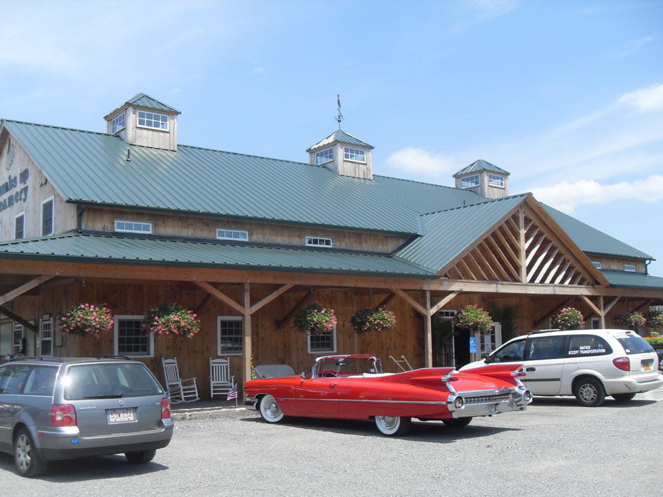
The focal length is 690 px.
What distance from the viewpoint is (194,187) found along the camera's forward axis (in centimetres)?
1873

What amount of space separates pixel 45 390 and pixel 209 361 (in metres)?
9.38

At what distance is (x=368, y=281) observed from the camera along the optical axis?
1732 centimetres

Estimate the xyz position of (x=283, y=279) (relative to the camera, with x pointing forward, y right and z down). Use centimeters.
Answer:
(1564, -108, 70)

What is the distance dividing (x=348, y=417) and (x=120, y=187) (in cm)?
911

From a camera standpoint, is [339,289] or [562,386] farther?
[339,289]

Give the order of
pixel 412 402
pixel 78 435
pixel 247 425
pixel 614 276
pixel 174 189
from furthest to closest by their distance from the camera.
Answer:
1. pixel 614 276
2. pixel 174 189
3. pixel 247 425
4. pixel 412 402
5. pixel 78 435

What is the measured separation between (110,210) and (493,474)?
459 inches

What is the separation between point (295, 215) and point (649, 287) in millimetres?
13676

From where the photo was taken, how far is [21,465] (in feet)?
25.9

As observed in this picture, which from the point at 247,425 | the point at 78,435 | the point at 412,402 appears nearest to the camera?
the point at 78,435

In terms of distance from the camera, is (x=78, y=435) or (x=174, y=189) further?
(x=174, y=189)

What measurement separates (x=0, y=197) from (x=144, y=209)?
6.98 metres

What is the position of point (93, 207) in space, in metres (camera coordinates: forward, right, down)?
(16.03, -5.54, -0.94)

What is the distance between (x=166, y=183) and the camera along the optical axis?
60.1 ft

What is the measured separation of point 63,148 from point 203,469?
1267cm

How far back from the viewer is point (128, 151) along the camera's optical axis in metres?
19.2

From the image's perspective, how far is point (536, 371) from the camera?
14.8 metres

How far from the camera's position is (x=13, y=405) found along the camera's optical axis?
817 cm

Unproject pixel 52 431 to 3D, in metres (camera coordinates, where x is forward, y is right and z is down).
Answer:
(7.57, -3.07, 2.01)

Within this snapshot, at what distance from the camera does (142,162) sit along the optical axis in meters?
19.2

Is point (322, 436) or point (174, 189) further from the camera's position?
point (174, 189)

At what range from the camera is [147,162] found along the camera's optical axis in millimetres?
19386
